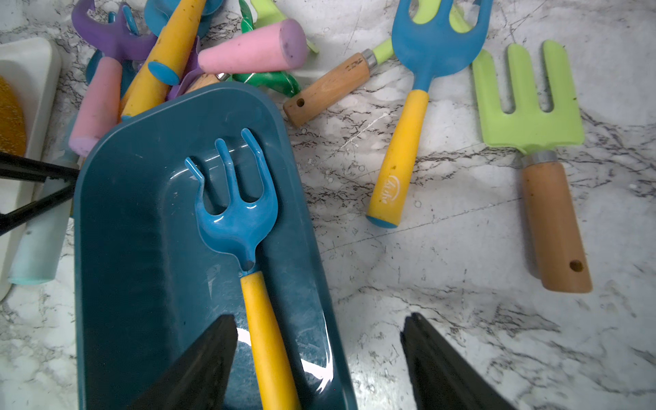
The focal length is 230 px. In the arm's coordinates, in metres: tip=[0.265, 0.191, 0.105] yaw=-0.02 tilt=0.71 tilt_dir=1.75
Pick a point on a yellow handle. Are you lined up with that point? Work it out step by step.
Yellow handle: pixel (390, 191)
Going straight down, the gripper lands at: (330, 312)
Offset right in the picture ≈ 0.042 m
Offset up in the picture ≈ 0.072 m
Picture right, in the arm's axes = (cos(yaw), sin(yaw)) = (cos(-0.02), sin(-0.02)) = (1.000, -0.020)
Picture up, in the arm's axes = (-sin(yaw), cos(yaw)) = (0.020, 1.000)
Move = offset right × picture right + offset up × picture up = 0.042 × (1.000, -0.020) + 0.072 × (0.020, 1.000) = (0.043, 0.071) m
Goal = tip + move = (0.265, 0.191) + (0.043, 0.071) = (0.308, 0.262) m
Distance to move = √(0.043² + 0.071²) = 0.083 m
Lined up (within 0.02 m)? 0.083 ≥ 0.02, so no
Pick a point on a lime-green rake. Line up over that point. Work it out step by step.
Lime-green rake: pixel (531, 130)
Going straight down, the gripper lands at: (330, 312)
Offset right in the picture ≈ 0.153 m
Offset up in the picture ≈ 0.118 m
Picture right, in the arm's axes = (cos(yaw), sin(yaw)) = (cos(-0.02), sin(-0.02)) = (1.000, -0.020)
Picture up, in the arm's axes = (-sin(yaw), cos(yaw)) = (0.020, 1.000)
Move = offset right × picture right + offset up × picture up = 0.153 × (1.000, -0.020) + 0.118 × (0.020, 1.000) = (0.155, 0.115) m
Goal = tip + move = (0.265, 0.191) + (0.155, 0.115) = (0.420, 0.306) m
Distance to move = √(0.155² + 0.115²) = 0.193 m
Lined up before the move (within 0.02 m)? 0.193 ≥ 0.02, so no
